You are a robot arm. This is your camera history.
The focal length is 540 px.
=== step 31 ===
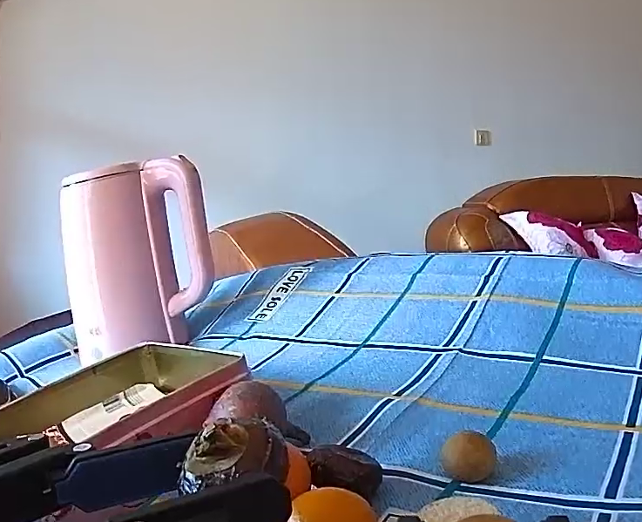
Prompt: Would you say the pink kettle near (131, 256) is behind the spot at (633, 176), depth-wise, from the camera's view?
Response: no

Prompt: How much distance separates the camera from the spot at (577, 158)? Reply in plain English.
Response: The estimated depth of the spot at (577, 158) from the camera is 3.05 metres.

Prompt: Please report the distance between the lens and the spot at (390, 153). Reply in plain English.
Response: In camera coordinates, the spot at (390, 153) has a depth of 2.73 metres.

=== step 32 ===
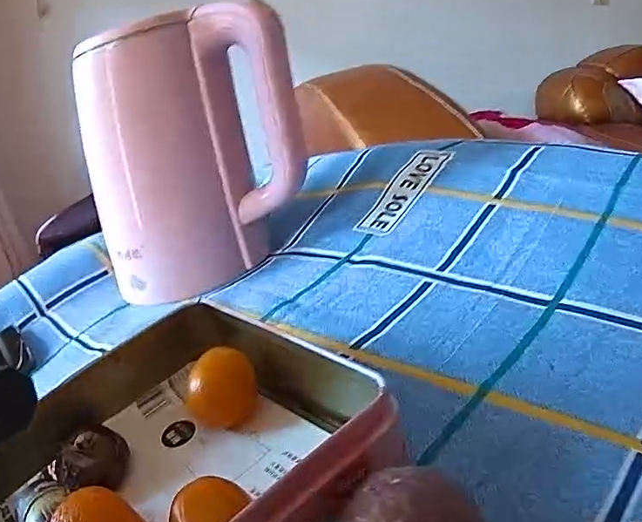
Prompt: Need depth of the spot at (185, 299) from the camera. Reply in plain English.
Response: The distance from the camera to the spot at (185, 299) is 0.41 metres.

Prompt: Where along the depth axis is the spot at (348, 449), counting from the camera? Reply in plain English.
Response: The camera sees the spot at (348, 449) at a depth of 0.16 metres.

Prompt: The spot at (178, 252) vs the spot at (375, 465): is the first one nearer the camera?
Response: no

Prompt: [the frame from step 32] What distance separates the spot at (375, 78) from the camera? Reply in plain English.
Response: From where the picture was taken, the spot at (375, 78) is about 1.28 metres away.

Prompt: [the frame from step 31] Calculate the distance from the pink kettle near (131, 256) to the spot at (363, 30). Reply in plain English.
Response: Going straight from the pink kettle near (131, 256) to the spot at (363, 30) covers 2.41 metres.

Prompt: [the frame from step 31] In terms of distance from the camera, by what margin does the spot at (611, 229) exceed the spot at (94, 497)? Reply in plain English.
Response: Measured from the camera, the spot at (611, 229) sits behind the spot at (94, 497) by 2.33 metres.

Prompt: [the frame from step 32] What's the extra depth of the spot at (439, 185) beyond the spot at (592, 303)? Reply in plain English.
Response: Relative to the camera, the spot at (439, 185) is deeper than the spot at (592, 303) by 0.14 metres.

